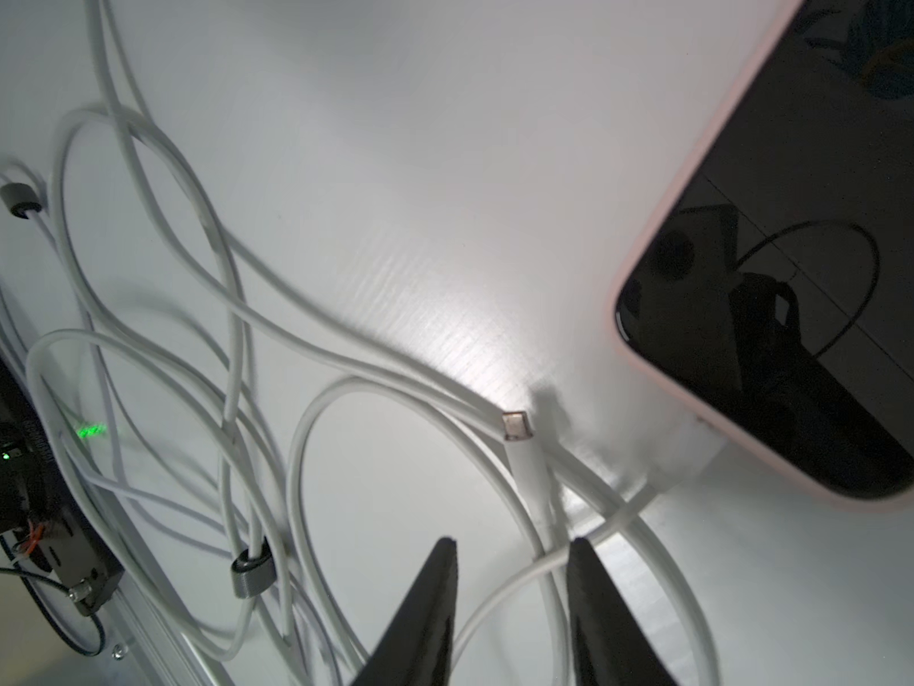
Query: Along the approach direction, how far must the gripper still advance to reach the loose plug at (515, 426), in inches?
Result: 1.3 in
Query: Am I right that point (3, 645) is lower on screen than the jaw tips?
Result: yes
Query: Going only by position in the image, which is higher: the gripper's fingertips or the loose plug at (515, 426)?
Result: the loose plug at (515, 426)
